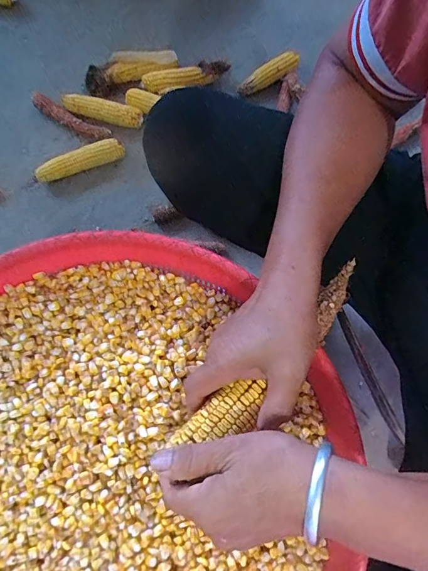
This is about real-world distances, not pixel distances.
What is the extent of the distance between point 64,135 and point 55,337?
66.1 cm

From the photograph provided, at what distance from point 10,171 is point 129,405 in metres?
0.753

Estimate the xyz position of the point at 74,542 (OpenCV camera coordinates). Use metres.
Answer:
(-0.127, 0.233, 0.332)

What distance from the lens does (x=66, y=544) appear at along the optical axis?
33.2cm

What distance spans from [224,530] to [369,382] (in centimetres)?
56.0

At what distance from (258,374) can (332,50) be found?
0.297 m

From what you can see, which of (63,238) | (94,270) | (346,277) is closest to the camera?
(346,277)

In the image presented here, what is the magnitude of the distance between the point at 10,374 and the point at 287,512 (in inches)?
11.75

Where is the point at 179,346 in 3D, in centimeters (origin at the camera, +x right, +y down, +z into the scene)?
(-3.6, 6.3, 38.1)

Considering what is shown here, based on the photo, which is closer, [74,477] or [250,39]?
[74,477]

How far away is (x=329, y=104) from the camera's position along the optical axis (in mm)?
321

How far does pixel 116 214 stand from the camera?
2.810ft

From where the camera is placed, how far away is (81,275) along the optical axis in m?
0.397

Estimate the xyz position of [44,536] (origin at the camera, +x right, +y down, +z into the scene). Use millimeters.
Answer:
(-157, 233, 339)

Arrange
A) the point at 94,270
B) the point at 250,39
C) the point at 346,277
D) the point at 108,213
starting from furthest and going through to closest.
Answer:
the point at 250,39
the point at 108,213
the point at 94,270
the point at 346,277

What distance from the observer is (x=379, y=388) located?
0.701 meters

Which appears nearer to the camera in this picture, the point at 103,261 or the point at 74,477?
the point at 74,477

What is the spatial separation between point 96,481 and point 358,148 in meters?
0.387

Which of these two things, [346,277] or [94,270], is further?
[94,270]

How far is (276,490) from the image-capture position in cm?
22.7

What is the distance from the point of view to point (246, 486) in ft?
0.755

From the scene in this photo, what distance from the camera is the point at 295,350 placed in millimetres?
272

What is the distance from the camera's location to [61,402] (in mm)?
364
